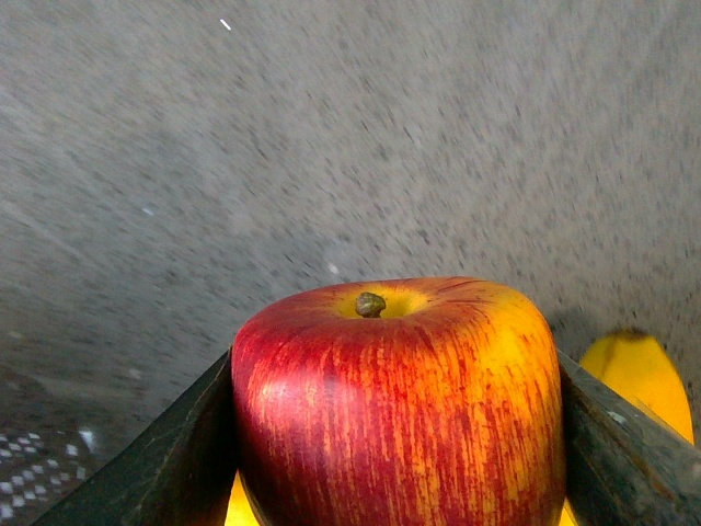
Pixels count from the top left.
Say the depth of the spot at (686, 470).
6.4 centimetres

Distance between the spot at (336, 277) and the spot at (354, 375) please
12.3 centimetres

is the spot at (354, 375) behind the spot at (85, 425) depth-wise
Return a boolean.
false

